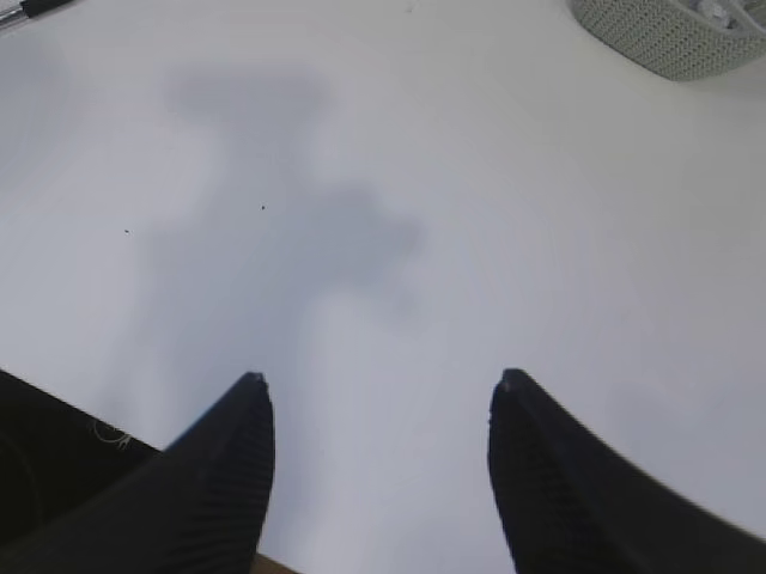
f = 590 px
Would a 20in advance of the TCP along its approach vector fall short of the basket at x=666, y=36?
no

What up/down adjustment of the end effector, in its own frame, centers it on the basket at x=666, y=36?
up: 1.9in

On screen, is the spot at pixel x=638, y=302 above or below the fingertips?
above

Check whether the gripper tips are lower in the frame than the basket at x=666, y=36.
yes

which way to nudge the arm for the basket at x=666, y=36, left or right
right

